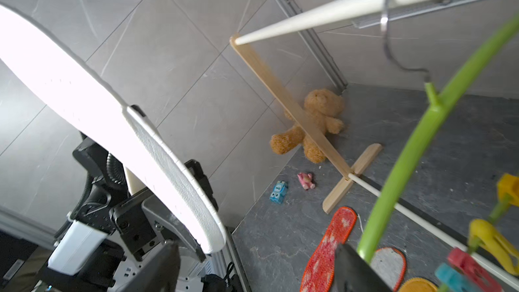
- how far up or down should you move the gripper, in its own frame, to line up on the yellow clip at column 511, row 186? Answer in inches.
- Down by 1.3 inches.
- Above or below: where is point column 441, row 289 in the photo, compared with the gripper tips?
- Below.
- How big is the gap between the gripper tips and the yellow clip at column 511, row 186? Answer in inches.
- 8.7 inches.
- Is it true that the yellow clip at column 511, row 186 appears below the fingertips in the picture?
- No.
